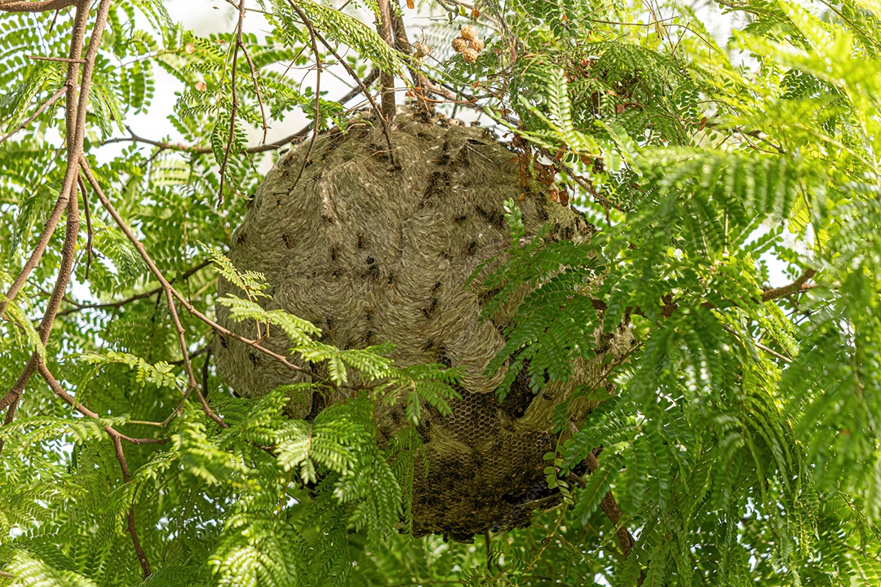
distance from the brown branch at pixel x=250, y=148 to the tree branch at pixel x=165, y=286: 332 millimetres.
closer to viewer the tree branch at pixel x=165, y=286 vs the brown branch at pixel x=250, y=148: The tree branch.
